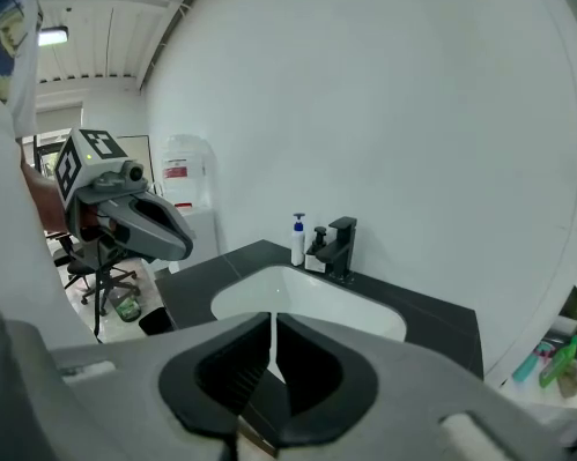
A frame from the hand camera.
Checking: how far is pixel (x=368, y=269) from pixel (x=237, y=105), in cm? Approx. 83 cm
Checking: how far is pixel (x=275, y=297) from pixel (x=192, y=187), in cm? Approx. 78 cm
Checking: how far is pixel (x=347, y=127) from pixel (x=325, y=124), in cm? Approx. 7 cm
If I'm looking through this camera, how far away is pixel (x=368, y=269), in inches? Approx. 20 in
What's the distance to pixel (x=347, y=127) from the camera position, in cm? Approx. 43 cm
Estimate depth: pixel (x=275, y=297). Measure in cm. Approx. 54 cm
